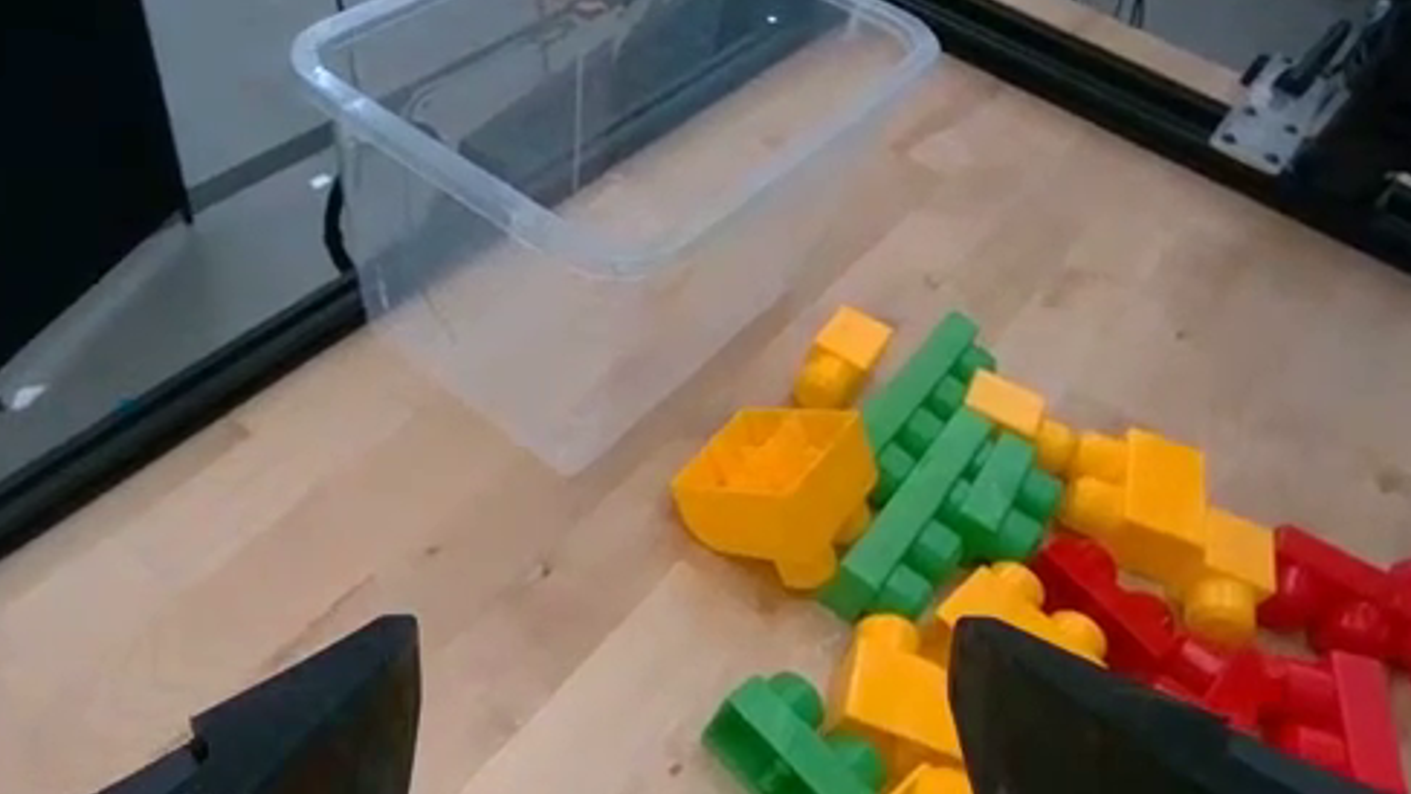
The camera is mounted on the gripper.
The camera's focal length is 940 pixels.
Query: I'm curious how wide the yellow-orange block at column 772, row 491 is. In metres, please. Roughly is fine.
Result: About 0.08 metres.
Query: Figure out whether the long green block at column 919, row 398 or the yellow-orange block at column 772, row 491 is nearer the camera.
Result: The closer one is the yellow-orange block.
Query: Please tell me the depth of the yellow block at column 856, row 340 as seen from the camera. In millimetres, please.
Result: The yellow block at column 856, row 340 sits about 476 millimetres away.
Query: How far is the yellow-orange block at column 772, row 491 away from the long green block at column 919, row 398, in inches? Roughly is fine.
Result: About 5 inches, straight-line.
